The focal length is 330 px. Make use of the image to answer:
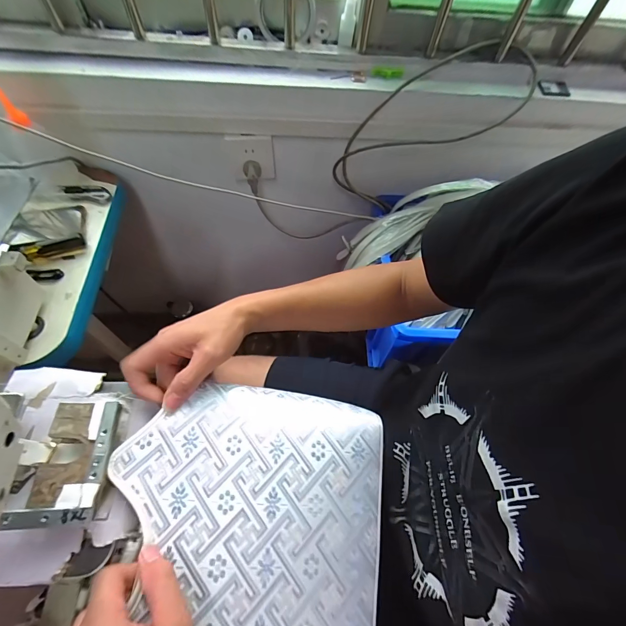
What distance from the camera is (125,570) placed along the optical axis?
27.3 cm

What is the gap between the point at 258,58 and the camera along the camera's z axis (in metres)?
0.56

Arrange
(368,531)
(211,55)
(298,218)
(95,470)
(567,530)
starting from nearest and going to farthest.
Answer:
(567,530), (95,470), (368,531), (211,55), (298,218)

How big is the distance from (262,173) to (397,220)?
29.0cm

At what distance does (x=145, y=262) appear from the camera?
0.98 m

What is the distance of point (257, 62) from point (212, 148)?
0.16 meters

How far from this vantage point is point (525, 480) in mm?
225

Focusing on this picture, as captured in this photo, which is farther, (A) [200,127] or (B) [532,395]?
(A) [200,127]

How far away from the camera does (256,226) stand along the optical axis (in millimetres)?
714

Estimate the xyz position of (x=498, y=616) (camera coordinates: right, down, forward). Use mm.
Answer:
(130, 212, 234)

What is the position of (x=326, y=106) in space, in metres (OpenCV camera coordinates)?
(0.024, -0.359, 0.581)

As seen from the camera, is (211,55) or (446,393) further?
(211,55)

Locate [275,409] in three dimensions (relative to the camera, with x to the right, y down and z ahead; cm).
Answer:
(-4.1, 10.4, 36.3)

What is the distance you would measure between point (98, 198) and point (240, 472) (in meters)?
0.57

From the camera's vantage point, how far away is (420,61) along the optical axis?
567mm

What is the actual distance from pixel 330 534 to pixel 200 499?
127 mm

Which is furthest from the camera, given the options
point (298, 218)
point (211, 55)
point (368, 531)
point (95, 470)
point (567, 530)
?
point (298, 218)

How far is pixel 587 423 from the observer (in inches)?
7.74

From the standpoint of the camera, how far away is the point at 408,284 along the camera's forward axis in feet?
1.43

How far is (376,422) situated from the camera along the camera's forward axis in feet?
1.21

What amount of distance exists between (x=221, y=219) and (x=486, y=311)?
1.885 ft

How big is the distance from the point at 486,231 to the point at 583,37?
56.7 centimetres

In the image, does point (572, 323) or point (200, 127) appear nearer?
point (572, 323)
